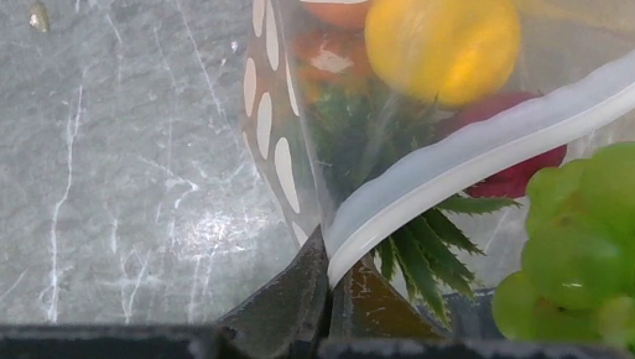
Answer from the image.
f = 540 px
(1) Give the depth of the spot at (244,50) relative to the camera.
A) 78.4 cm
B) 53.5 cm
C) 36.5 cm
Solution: C
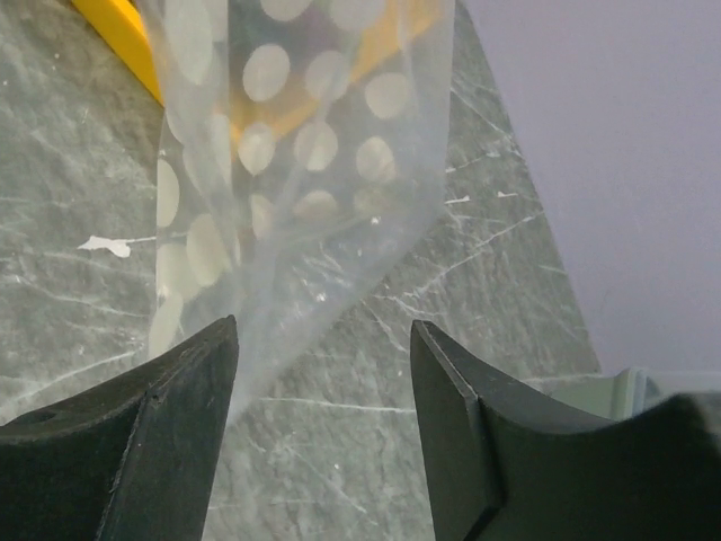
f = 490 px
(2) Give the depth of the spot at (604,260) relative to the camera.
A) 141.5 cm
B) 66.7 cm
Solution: B
